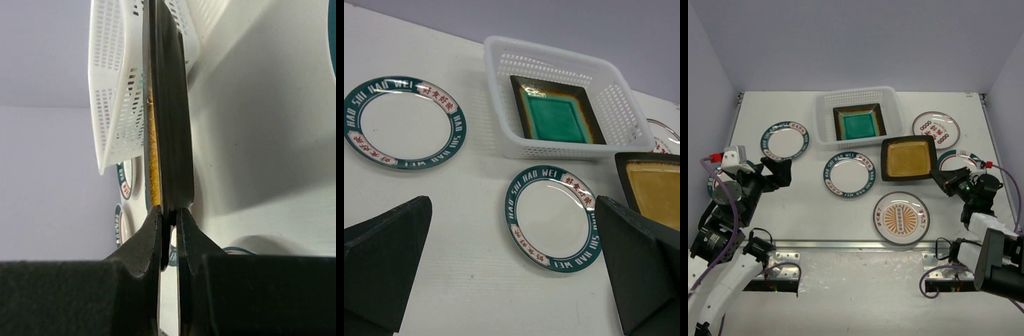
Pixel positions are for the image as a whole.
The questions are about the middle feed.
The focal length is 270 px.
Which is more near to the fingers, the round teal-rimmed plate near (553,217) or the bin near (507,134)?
The bin.
